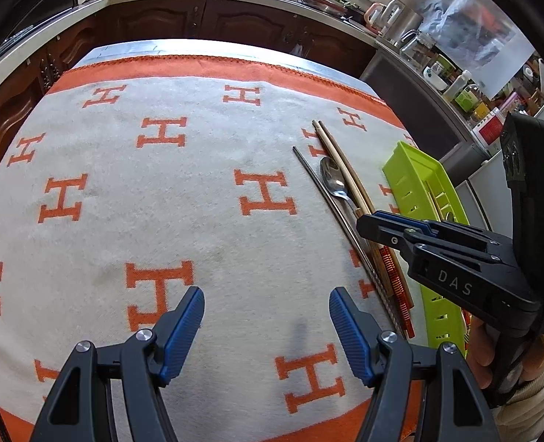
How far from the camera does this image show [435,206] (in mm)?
273

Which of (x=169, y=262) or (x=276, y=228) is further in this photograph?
(x=276, y=228)

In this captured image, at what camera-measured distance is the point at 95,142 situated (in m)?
0.154

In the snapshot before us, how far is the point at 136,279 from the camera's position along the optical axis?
121 millimetres

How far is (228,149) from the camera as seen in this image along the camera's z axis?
196 millimetres

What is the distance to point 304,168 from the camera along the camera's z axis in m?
0.216

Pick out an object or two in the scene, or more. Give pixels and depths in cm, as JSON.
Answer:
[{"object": "tray", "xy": [412, 167], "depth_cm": 21.7}]

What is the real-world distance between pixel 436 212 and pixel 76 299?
1.351 feet

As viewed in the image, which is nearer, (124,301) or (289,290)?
(124,301)

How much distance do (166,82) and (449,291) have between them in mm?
330

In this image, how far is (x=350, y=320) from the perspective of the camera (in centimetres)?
8.6

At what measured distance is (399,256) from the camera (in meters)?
0.206

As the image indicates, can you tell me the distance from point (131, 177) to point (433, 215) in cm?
28.0

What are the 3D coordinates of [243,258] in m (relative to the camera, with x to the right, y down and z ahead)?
(-0.020, 0.025, 0.152)

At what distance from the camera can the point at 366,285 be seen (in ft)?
0.575

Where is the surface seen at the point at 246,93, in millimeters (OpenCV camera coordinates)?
(-31, -161, 252)

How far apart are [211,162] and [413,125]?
0.800 m

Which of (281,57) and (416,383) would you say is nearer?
(416,383)
